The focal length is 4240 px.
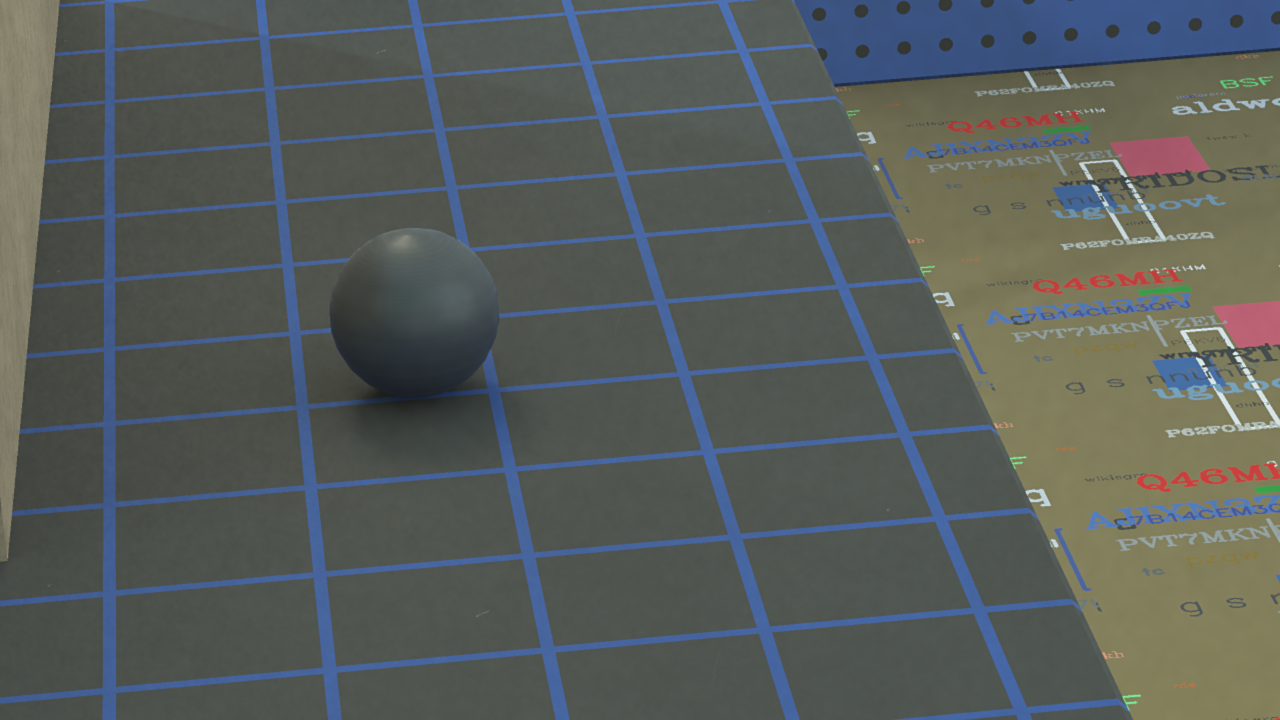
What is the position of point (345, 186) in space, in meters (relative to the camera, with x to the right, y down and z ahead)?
(-0.078, -0.046, 1.129)

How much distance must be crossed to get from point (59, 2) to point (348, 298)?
33.4 centimetres

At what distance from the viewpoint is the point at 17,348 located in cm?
100.5

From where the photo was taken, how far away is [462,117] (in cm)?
117.4

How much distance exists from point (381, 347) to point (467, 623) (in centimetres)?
10.8

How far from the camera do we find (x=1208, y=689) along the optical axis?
2.175m

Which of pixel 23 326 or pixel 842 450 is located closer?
pixel 842 450

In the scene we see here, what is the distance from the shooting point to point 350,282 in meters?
0.982

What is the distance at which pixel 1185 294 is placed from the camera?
265.5 cm

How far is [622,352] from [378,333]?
0.070 metres

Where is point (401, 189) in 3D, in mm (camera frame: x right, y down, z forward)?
(-63, -45, 1125)

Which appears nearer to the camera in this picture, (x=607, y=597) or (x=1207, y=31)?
(x=607, y=597)

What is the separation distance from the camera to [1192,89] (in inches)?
118.00

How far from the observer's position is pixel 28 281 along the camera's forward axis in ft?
3.475

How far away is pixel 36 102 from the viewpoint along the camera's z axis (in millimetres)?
1142

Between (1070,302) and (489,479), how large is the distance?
1.725 meters

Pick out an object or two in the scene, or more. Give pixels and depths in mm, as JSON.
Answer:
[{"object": "ball", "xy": [414, 312], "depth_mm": 975}]
